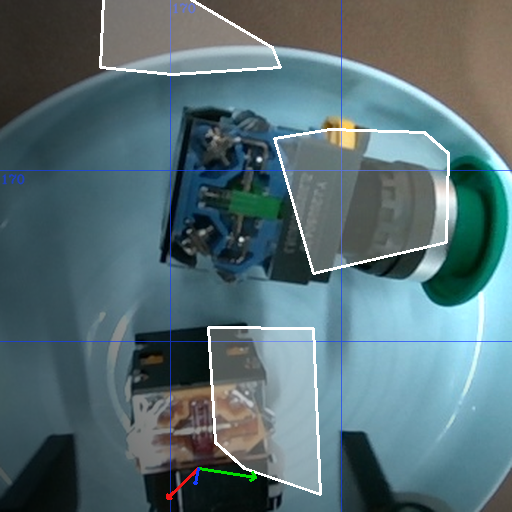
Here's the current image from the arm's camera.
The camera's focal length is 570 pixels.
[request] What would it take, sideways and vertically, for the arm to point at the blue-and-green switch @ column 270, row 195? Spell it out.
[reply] right two centimetres, up seven centimetres
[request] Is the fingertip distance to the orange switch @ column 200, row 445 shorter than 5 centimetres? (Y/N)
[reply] Y
